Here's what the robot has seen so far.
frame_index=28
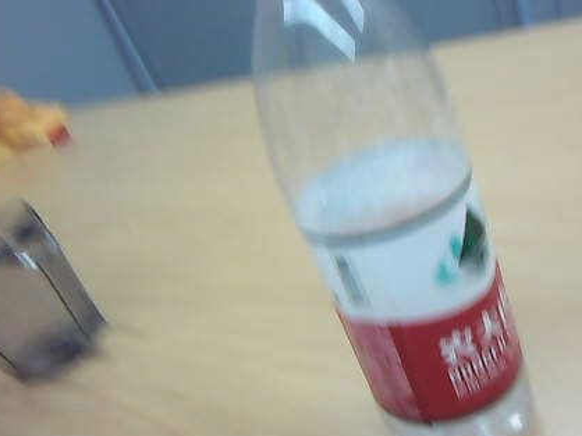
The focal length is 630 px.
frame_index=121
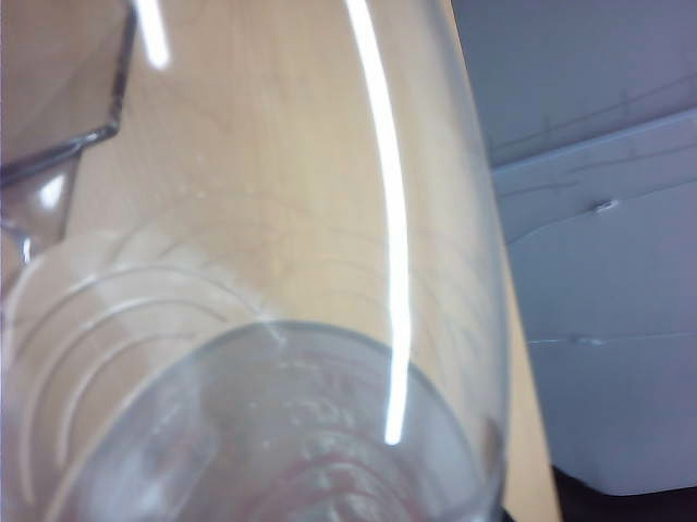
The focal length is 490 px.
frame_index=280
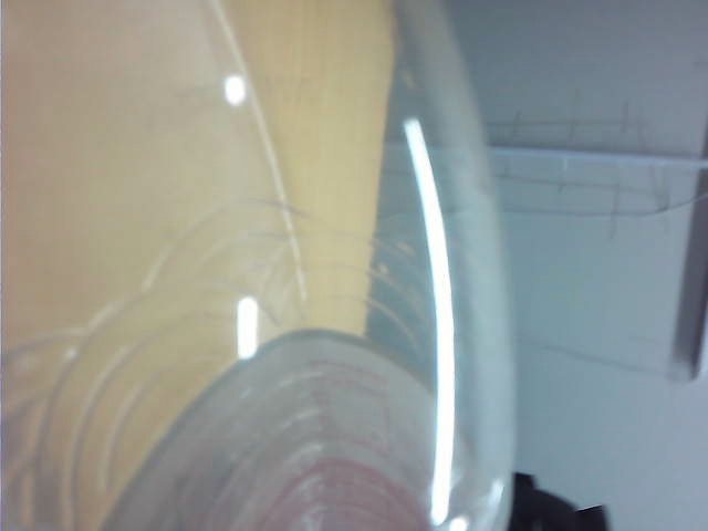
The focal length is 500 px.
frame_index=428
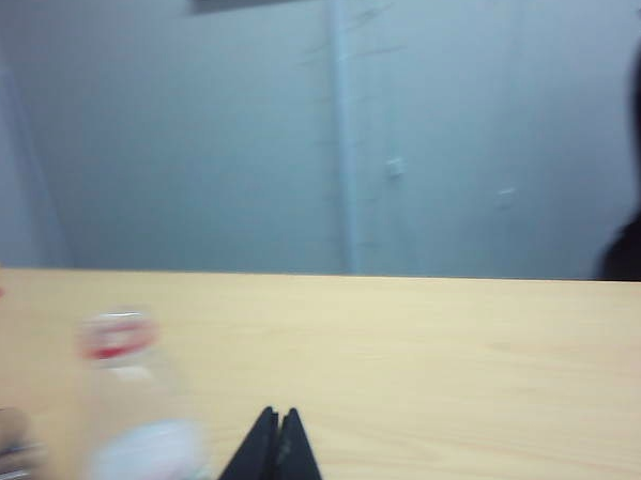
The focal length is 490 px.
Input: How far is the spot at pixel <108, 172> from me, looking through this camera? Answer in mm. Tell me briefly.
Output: Depth: 2316 mm.
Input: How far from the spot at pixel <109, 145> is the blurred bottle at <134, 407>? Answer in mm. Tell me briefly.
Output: Around 2238 mm.
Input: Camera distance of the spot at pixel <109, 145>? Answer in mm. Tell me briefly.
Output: Approximately 2263 mm.
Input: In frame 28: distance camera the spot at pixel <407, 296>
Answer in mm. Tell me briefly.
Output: 202 mm or so.
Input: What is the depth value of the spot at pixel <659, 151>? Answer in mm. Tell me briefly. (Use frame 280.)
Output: Looks like 1464 mm.
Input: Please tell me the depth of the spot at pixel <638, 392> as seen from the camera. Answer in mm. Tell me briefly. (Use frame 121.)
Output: Roughly 1506 mm from the viewpoint.
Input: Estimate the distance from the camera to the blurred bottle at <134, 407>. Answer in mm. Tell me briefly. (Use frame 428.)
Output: 267 mm, roughly.
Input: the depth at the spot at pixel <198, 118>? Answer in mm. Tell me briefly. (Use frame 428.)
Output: It's about 2081 mm away.
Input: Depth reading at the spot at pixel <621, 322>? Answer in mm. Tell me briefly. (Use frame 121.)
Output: 1516 mm.
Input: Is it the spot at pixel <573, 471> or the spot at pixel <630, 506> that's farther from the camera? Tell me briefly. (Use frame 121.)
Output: The spot at pixel <573, 471>.
